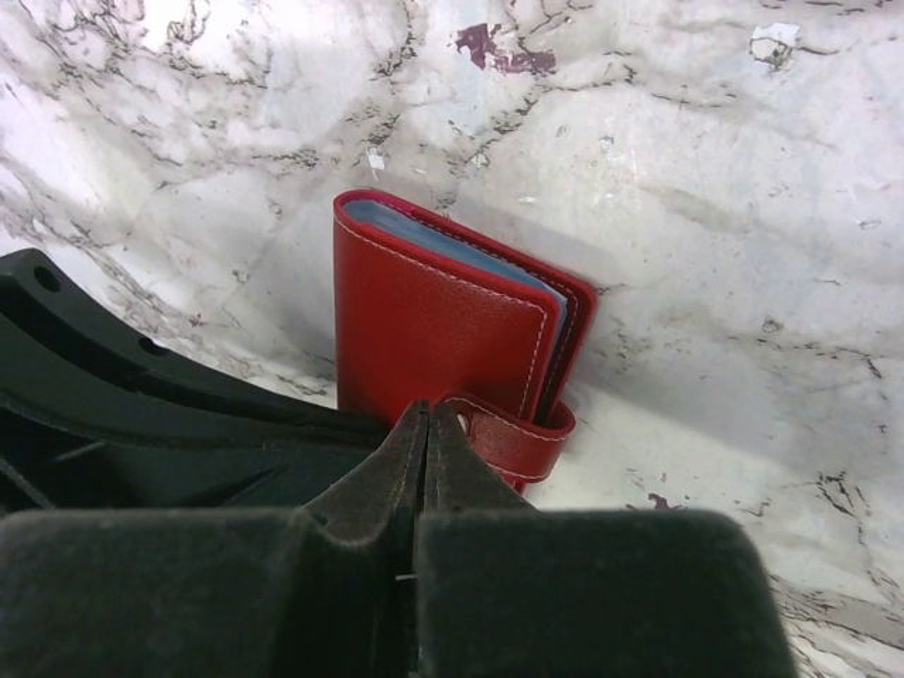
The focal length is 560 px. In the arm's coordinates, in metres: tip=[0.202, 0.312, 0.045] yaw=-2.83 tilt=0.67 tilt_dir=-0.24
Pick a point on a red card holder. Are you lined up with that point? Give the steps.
Red card holder: pixel (434, 328)
Spot straight below the gripper: (460, 392)
Gap right in the picture: about -0.007 m
Gap up in the picture: about 0.019 m
Picture right, in the arm's axes = (cos(yaw), sin(yaw)) = (cos(-2.83), sin(-2.83)) = (-0.952, -0.307)
Picture up, in the arm's axes = (-sin(yaw), cos(yaw)) = (0.307, -0.952)
Move = gap right * picture right + gap up * picture up = -0.007 * (-0.952, -0.307) + 0.019 * (0.307, -0.952) = (0.012, -0.016) m
Target = tip + move = (0.202, 0.312) + (0.012, -0.016) = (0.214, 0.296) m
Distance to move = sqrt(0.012^2 + (-0.016)^2) = 0.02000 m
Lined up (within 0.02 m)? 0.02000 >= 0.02, so no
